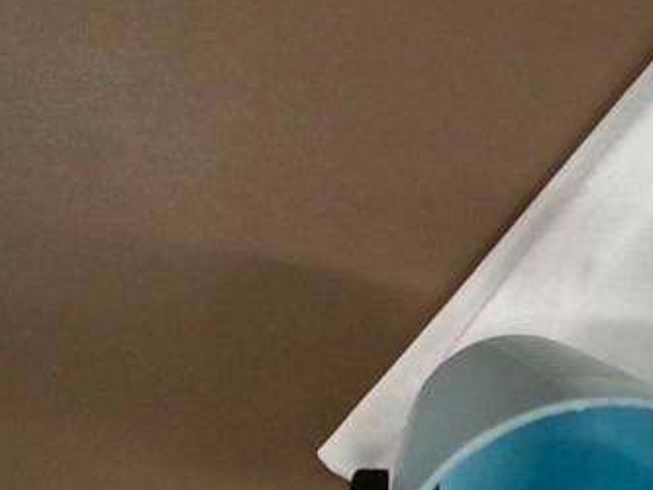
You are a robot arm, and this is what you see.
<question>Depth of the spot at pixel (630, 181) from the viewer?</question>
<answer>24.6cm or so.</answer>
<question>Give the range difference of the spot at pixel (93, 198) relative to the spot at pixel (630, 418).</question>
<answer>The spot at pixel (93, 198) sits 8.6cm further back.</answer>
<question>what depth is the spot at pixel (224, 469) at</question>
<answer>Depth: 27.1cm.</answer>
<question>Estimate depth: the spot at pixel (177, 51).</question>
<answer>Depth: 26.1cm.</answer>
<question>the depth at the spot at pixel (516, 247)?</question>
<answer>It's roughly 25.2cm from the lens.</answer>
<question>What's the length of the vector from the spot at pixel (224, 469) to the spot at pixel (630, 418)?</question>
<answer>approx 14.6cm</answer>
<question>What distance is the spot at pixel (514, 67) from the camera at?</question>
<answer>The spot at pixel (514, 67) sits about 25.0cm away.</answer>
